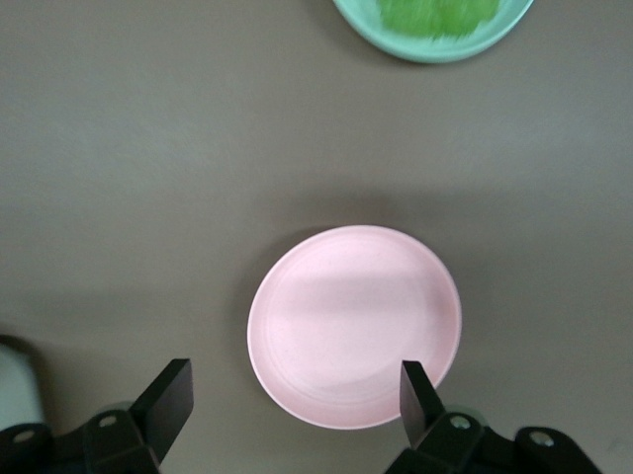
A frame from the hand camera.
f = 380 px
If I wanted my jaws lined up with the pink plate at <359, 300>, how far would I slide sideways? 5 cm to the right.
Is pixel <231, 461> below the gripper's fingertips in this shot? Yes.
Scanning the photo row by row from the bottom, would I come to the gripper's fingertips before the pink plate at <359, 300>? Yes.
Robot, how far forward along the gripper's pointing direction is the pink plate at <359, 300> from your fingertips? 21 cm.
